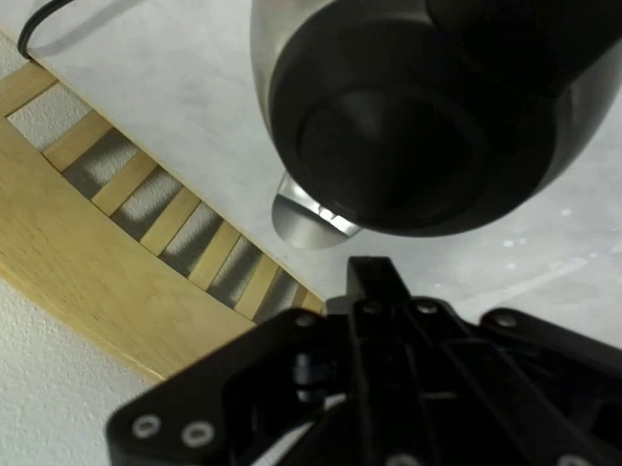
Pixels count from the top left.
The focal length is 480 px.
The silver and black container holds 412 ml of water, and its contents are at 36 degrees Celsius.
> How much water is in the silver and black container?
412 ml
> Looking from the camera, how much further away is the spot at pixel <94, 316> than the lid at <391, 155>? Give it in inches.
about 12.4 in
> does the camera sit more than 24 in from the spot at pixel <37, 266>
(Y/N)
N
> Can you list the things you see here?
I see a silver and black kettle-like container, a black cable, a slatted wooden piece, a pale grey surface, a textured white surface and my black gripper.
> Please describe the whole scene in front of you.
A silver and black container with a spout stands on a pale, marbled surface, with my black gripper just below it in the view. To the left is a curved piece of light wood with a row of slats, and a black cable lies in the upper left corner. A textured white surface shows at the lower left.
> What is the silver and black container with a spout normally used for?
It looks like a kettle, which is normally used for boiling water and pouring it out.
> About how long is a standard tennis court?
A standard tennis court is about 23.8 metres long.
